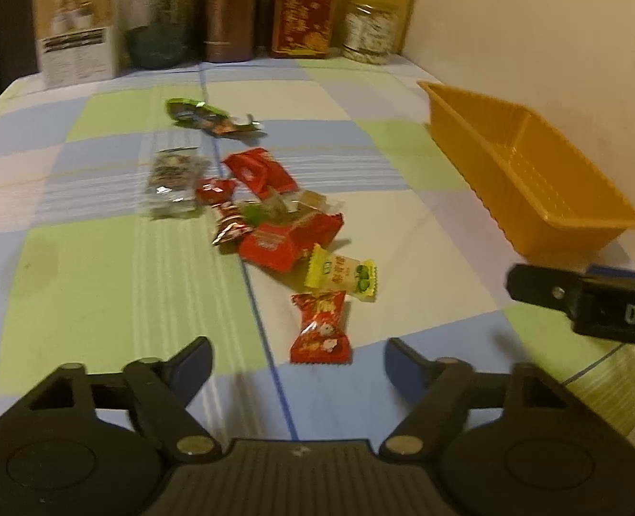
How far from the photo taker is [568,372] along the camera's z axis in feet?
0.69

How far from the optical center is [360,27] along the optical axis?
1.882ft

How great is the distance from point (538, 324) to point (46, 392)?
296mm

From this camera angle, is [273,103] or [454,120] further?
[273,103]

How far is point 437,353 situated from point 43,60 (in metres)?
0.65

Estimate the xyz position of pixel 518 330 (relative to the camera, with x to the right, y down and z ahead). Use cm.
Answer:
(14.9, 5.3, 23.2)

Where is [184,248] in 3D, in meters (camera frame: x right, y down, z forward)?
(-0.094, -0.006, 0.242)

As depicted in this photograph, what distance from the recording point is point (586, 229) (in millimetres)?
233

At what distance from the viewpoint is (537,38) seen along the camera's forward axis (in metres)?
0.40

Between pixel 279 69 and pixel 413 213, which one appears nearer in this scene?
pixel 413 213

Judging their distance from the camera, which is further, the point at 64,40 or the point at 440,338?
the point at 64,40

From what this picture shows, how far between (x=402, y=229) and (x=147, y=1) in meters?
0.52

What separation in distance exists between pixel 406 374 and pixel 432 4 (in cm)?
77.5

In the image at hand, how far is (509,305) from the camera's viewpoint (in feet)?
0.81

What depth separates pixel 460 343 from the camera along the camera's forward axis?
0.22 meters

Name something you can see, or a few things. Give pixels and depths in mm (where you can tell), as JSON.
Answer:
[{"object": "white box", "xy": [76, 30], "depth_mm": 366}, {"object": "green wrapper", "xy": [210, 119], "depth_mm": 342}, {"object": "checked tablecloth", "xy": [85, 289], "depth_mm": 201}, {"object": "clear packet", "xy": [174, 183]}, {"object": "red candy", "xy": [321, 329], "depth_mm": 195}]

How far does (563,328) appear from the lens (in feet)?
0.78

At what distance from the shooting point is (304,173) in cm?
32.5
